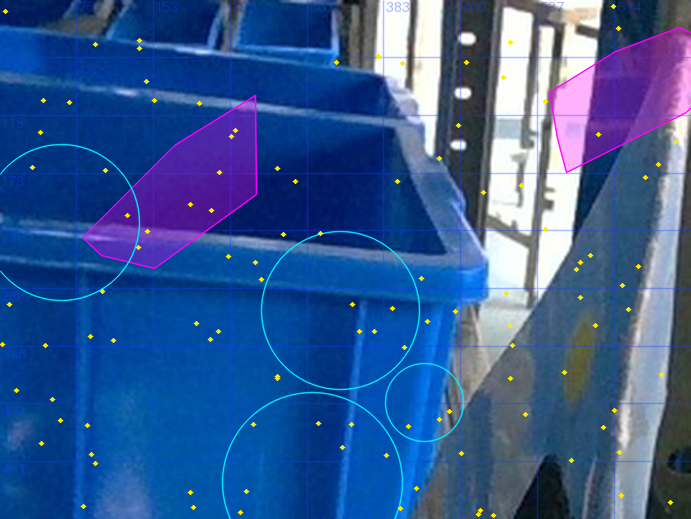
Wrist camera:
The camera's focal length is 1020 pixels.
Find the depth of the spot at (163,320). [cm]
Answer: 38.3
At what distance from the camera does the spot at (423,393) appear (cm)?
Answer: 40.1
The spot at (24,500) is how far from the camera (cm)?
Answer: 40.7
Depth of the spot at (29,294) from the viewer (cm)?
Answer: 37.8
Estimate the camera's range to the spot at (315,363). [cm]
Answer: 39.1
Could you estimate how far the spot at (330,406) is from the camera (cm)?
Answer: 39.8
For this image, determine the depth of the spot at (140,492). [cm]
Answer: 40.8
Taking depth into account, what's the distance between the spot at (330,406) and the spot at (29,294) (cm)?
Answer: 11.6
